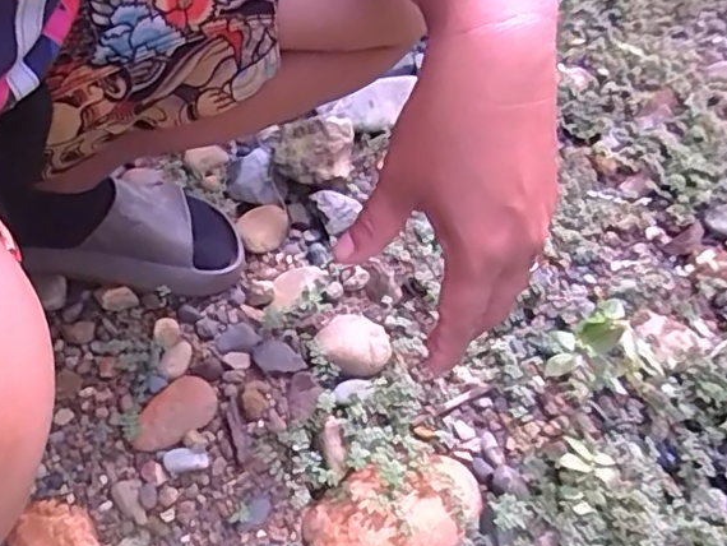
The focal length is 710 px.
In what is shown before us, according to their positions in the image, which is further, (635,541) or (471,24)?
(635,541)

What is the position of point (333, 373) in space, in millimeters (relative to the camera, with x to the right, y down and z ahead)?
(-26, 80, 570)

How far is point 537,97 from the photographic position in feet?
0.92

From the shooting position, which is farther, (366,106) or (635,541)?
(366,106)

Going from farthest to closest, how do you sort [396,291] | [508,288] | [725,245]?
[725,245] > [396,291] > [508,288]

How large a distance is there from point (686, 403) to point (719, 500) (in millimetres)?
80

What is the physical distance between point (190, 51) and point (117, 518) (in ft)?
1.08

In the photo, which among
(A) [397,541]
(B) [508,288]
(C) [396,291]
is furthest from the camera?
(C) [396,291]

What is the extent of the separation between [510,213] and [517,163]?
1.9 centimetres

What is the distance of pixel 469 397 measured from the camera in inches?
23.02

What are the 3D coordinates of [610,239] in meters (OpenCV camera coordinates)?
(0.231, -0.032, 0.707)

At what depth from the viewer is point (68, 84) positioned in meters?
0.37

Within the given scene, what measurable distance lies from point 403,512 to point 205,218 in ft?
0.99

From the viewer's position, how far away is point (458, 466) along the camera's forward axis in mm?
544

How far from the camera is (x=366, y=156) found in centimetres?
75.3

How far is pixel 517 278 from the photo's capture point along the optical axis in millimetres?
311

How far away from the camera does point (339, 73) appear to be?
0.43 metres

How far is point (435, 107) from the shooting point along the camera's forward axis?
0.925ft

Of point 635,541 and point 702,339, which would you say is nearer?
point 635,541

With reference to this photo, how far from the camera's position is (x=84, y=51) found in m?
0.36

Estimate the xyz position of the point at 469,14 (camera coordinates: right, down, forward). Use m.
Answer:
(0.038, -0.094, 0.266)

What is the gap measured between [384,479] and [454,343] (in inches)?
8.65

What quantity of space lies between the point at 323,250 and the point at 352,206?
0.166 ft
